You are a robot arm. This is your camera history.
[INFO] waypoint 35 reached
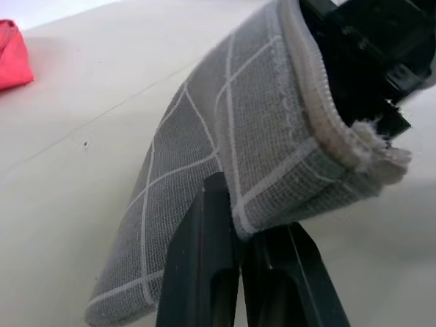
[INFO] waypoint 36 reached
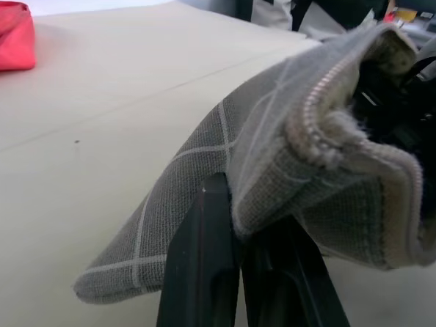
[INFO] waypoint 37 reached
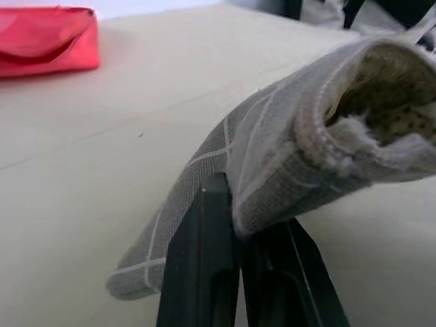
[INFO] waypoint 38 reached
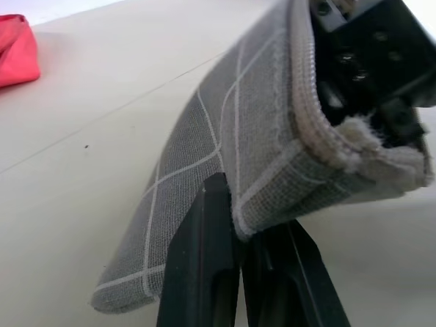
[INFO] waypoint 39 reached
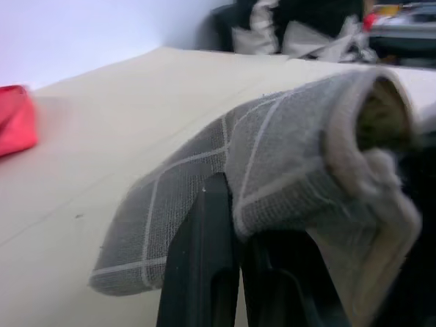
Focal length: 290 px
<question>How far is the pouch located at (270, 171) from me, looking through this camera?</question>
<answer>6.4 cm</answer>
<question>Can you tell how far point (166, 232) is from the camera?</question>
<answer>9.7 cm</answer>
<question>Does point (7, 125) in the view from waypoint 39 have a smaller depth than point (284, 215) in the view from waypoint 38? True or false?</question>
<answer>False</answer>
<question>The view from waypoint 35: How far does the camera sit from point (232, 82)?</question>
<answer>8.9 cm</answer>
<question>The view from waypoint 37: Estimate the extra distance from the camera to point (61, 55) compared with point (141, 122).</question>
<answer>4.5 cm</answer>
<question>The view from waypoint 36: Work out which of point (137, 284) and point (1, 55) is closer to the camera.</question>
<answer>Point (137, 284)</answer>
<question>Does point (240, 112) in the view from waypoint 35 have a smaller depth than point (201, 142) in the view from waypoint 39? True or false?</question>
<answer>True</answer>
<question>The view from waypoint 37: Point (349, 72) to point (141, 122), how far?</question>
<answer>25.1 cm</answer>
